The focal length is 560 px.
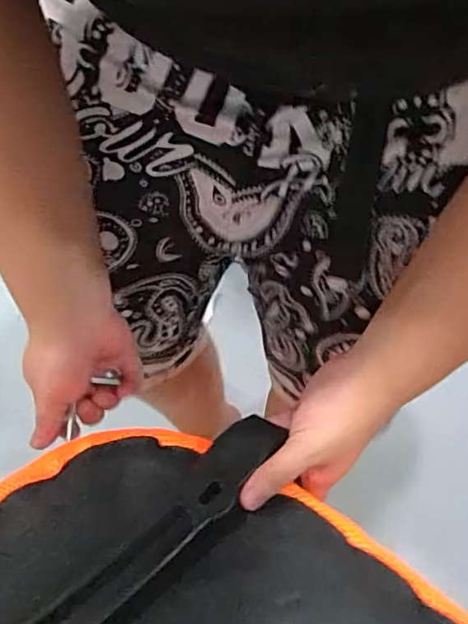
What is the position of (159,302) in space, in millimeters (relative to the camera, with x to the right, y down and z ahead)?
(-62, -8, 481)

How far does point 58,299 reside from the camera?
364 millimetres

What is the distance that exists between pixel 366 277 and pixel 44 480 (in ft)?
0.829

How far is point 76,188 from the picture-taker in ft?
1.163

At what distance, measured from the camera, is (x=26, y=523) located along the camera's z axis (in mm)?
330

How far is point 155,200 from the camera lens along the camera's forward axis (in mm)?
412

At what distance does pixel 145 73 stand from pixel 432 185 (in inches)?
7.75

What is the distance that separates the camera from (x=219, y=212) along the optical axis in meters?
0.411

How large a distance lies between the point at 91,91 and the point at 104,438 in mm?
225

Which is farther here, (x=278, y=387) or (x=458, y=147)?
(x=278, y=387)

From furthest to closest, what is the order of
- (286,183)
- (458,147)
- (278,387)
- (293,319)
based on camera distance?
(278,387) → (293,319) → (286,183) → (458,147)

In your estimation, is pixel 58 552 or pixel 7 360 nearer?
pixel 58 552

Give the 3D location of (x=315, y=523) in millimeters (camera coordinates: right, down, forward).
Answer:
(49, 127, 325)

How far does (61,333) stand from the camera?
0.373 metres

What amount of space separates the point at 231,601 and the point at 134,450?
115 millimetres

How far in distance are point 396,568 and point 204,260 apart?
0.925 feet

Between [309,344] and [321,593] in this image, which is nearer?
[321,593]

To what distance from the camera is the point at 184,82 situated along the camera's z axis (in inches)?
14.80

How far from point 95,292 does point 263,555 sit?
7.91 inches

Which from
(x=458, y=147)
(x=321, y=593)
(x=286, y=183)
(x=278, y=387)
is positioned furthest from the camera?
(x=278, y=387)

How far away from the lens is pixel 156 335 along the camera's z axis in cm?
50.1

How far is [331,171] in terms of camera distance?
0.375 m

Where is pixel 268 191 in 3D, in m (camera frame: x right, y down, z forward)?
(0.024, -0.081, 0.386)
